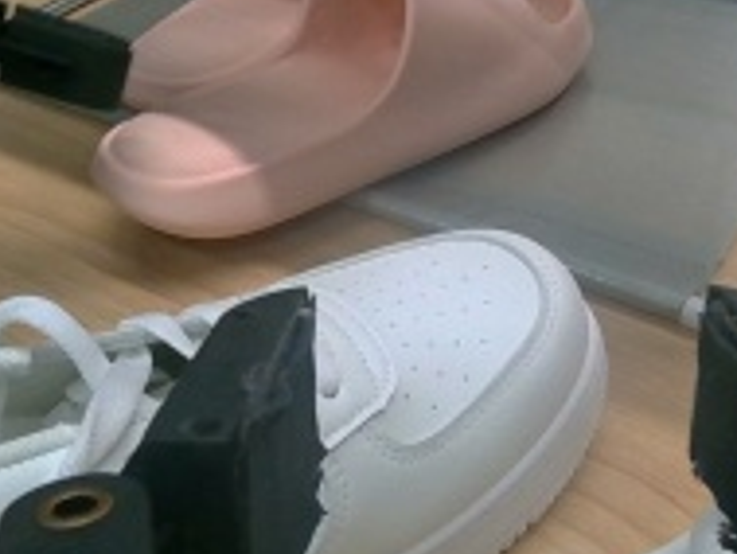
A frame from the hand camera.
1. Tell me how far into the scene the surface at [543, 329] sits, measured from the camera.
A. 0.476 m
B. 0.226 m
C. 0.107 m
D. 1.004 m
B
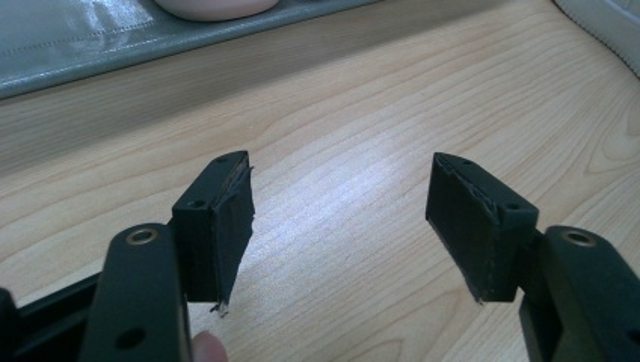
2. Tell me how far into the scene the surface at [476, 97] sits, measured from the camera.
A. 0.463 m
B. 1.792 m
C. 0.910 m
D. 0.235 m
D
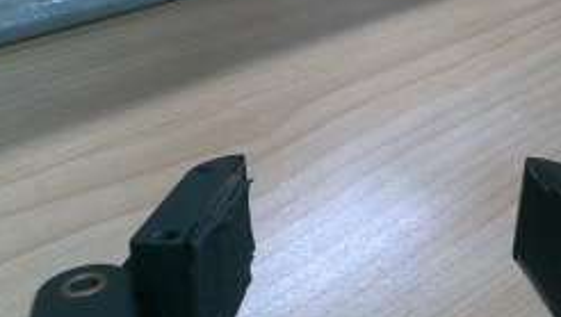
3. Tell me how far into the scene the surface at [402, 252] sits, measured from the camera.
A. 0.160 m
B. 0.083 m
A
